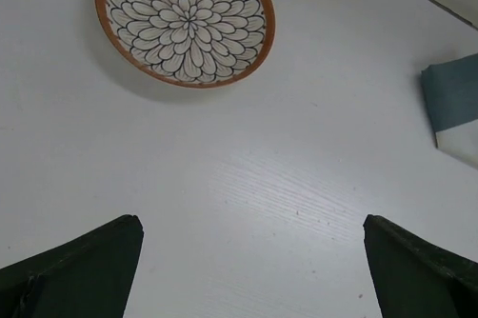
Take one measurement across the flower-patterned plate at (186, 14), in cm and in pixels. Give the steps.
Actual size ≈ 20.1 cm
Edges: (99, 18), (274, 18)
Size in pixels = 274 - 99 = 175 px
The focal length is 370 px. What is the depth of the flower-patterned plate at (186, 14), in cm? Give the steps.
Distance = focal length × actual size / size in pixels = 370 × 20.1 / 175 = 42.5 cm
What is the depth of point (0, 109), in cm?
37.3
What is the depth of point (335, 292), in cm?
45.2
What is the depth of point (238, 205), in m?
0.434
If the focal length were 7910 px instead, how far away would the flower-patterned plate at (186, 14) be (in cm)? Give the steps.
Distance = focal length × actual size / size in pixels = 7910 × 20.1 / 175 = 908.5 cm
